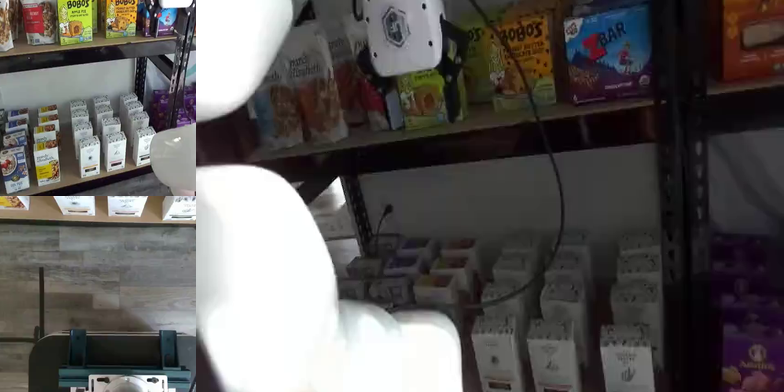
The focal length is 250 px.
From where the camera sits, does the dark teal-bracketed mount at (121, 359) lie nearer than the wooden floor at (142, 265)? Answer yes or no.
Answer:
Yes
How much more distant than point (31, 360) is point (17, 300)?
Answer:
by 37.2 centimeters
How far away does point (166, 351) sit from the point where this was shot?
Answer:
It's roughly 59.4 centimeters from the lens.
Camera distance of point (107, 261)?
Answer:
99.5 centimeters from the camera.
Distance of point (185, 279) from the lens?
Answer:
97.8 centimeters from the camera.
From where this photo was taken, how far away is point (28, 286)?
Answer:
Approximately 101.4 centimeters.
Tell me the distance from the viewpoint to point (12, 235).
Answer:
101.5 centimeters.
